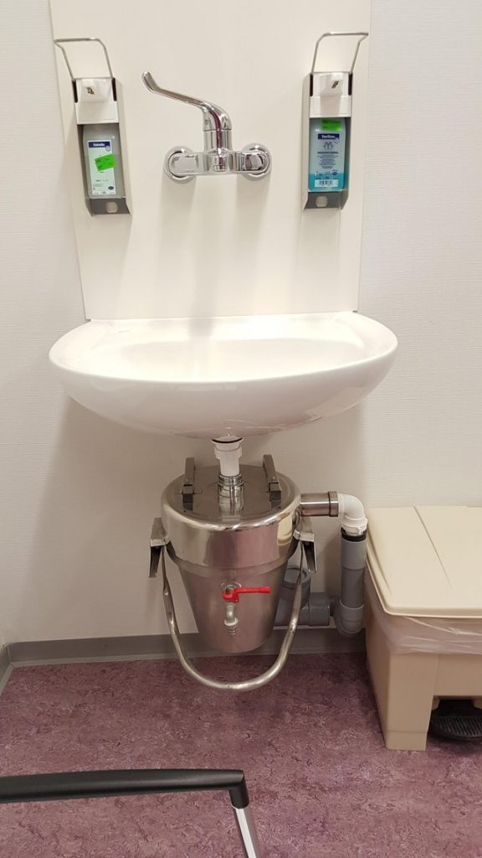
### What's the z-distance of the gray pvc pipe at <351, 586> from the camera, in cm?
153.5 centimetres

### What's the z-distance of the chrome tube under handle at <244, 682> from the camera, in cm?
139.0 centimetres

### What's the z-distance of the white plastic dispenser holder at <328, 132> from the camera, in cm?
133.3 centimetres

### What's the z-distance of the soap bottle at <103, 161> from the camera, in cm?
134.6 centimetres

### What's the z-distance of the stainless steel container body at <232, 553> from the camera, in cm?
134.1 centimetres

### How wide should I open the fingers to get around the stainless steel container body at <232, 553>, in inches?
8.5 inches

